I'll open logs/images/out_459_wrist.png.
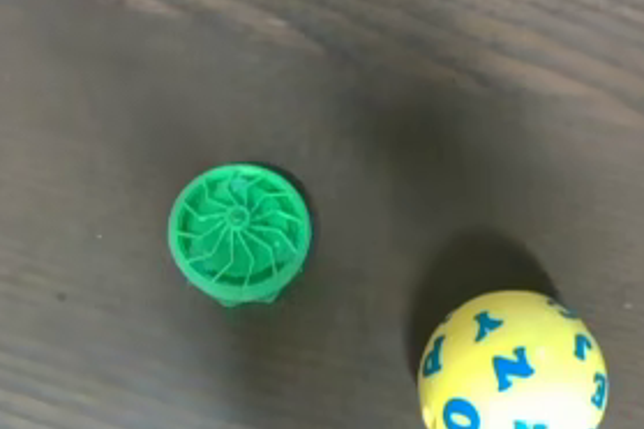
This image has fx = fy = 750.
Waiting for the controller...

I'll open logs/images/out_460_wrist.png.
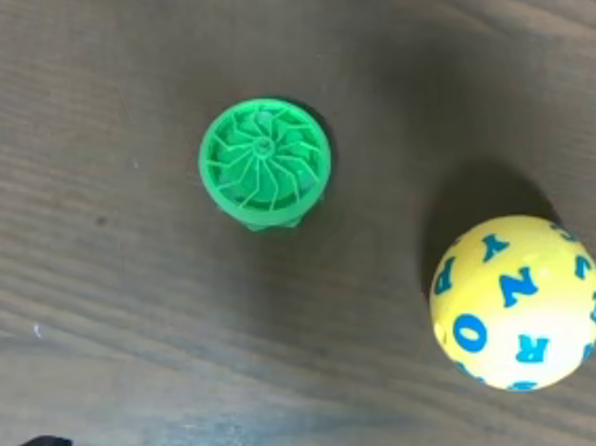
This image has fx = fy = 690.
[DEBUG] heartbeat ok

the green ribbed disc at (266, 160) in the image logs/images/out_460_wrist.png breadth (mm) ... 52
